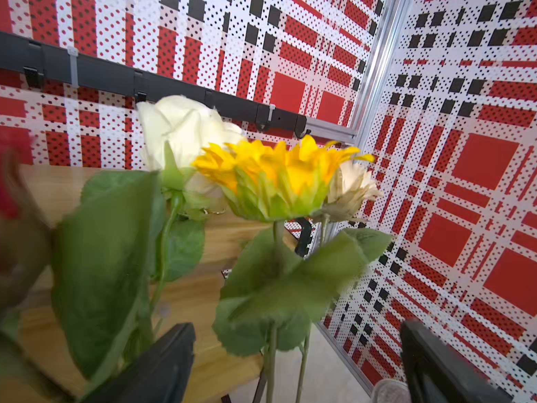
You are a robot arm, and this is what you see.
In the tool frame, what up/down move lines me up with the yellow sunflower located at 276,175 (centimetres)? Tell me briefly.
Go 4.6 centimetres up.
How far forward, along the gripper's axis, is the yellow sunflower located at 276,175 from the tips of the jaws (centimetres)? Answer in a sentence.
The approach-axis offset between the TCP and the yellow sunflower located at 276,175 is 5.1 centimetres.
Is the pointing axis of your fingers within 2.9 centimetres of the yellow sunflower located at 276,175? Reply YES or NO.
NO
